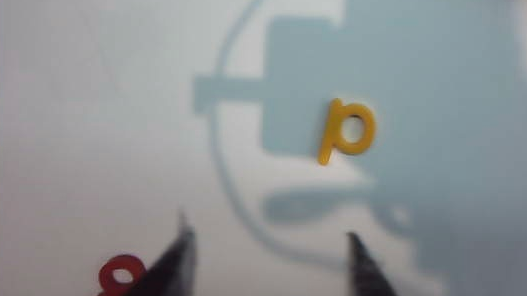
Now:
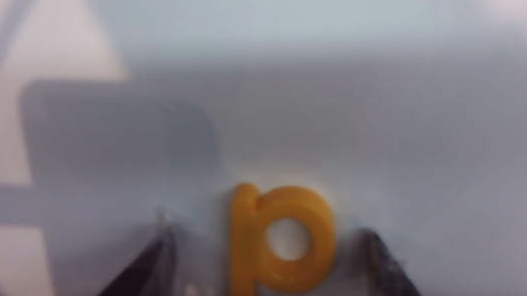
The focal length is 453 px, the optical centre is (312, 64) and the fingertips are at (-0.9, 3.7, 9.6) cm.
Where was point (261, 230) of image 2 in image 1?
[341, 119]
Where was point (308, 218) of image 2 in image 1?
[366, 117]
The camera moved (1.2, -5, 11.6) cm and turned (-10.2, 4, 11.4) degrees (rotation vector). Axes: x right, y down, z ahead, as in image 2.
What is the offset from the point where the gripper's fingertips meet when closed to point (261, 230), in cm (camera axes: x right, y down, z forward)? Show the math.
Same point in image 1: (341, 119)
Lens distortion: small
Without the rotation = (341, 119) rotated by (10.2, -4, -11.4) degrees = (312, 35)
Disparity in y = 35 - 230 = -195 px
Pixels from centre = 35 - 64 = -29 px
Depth = (focal length · move down - pixels from centre · move ahead) / disparity = (453 · (-5) - (-29) · 11.6) / (-195) = (-2265 - (-336.4)) / (-195) = -1928.6 / (-195) = 9.9 cm
Right of the camera = (x - centre x) · depth / focal length = (261 - 312) · 9.9 / 453 = -1.1 cm
Down from the camera = (y - centre y) · depth / focal length = (230 - 64) · 9.9 / 453 = 3.6 cm
Offset = (right, down, depth) - fingertips = (-1.1, 3.6, 9.9) - (-0.9, 3.7, 9.6) = (-0.2, -0.1, 0.3) cm
Between the fingers? yes
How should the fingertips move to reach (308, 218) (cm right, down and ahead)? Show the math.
Same point in image 1: (366, 117)
Lens distortion: small
Without the rotation = (366, 117) rotated by (10.2, -4, -11.4) degrees = (335, 28)
Disparity in y = 28 - 218 = -190 px
Pixels from centre = 28 - 64 = -36 px
Depth = (focal length · move down - pixels from centre · move ahead) / disparity = (453 · (-5) - (-36) · 11.6) / (-190) = (-2265 - (-417.6)) / (-190) = -1847.4 / (-190) = 9.7 cm
Right of the camera = (x - centre x) · depth / focal length = (308 - 312) · 9.7 / 453 = -0.1 cm
Down from the camera = (y - centre y) · depth / focal length = (218 - 64) · 9.7 / 453 = 3.3 cm
Offset = (right, down, depth) - fingertips = (-0.1, 3.3, 9.7) - (-0.9, 3.7, 9.6) = (0.8, -0.4, 0.1) cm
Between the fingers? yes
